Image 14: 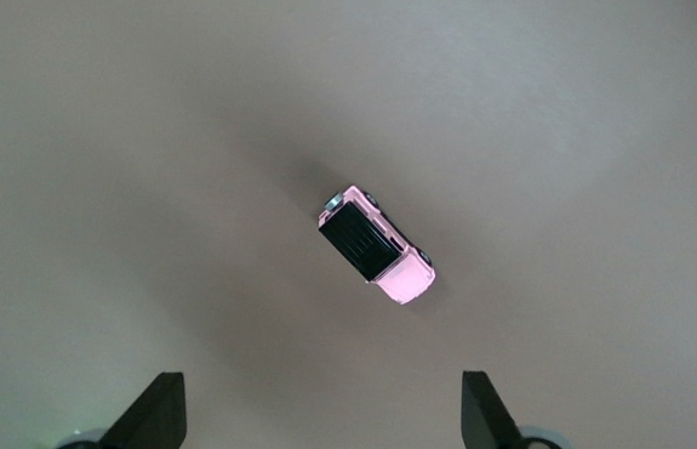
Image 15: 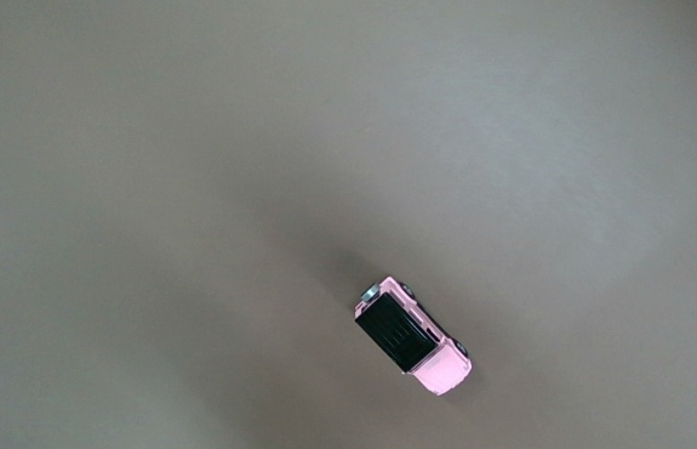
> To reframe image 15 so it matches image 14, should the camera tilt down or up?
Down.
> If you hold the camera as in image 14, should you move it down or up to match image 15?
Up.
